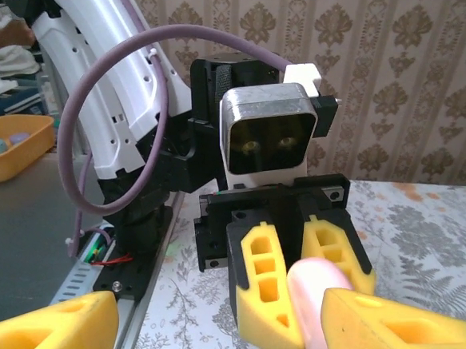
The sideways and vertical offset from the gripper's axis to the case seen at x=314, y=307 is 38 mm to the right and 25 mm down.
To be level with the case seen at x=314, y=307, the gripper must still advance 22 mm.
